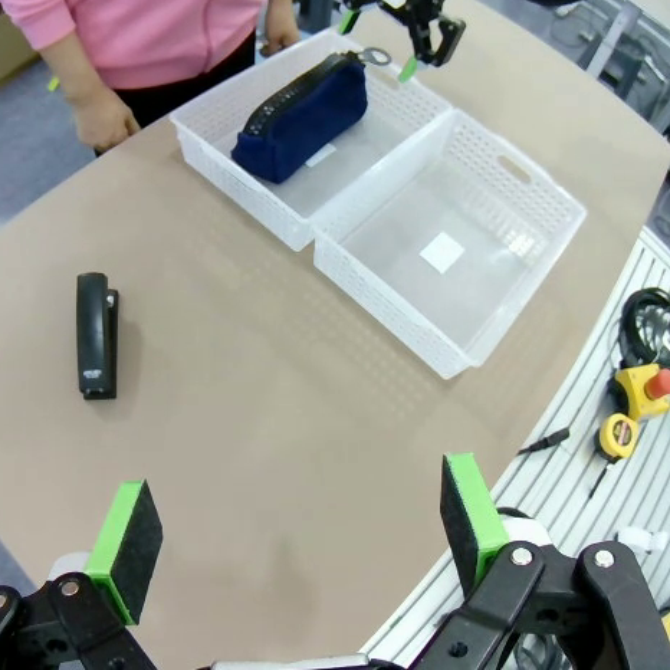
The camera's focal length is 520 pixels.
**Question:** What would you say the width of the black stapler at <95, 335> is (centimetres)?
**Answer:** I'd put it at 4.0 cm.

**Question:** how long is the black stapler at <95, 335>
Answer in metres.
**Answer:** Around 0.119 m, longest side.

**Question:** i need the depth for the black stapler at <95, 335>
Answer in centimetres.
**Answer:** The depth is 47.1 cm.

